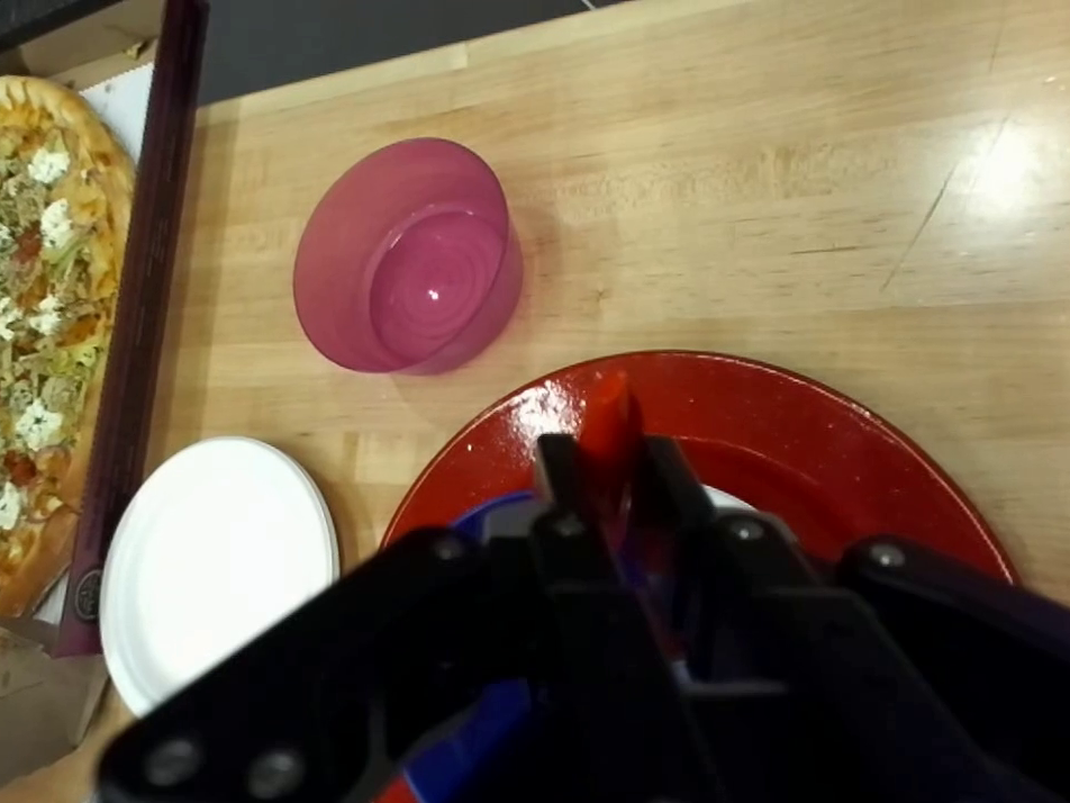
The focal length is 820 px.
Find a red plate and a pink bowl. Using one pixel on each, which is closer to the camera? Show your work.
Red plate: at (786, 442), depth ~ 31.6 cm
Pink bowl: at (406, 262), depth ~ 43.8 cm
Depths: 31.6 < 43.8
Closer to the camera: red plate
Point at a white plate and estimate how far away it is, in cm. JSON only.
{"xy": [221, 549], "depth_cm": 45.0}
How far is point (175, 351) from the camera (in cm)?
51.9
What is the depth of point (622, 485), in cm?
15.8
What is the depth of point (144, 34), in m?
0.589
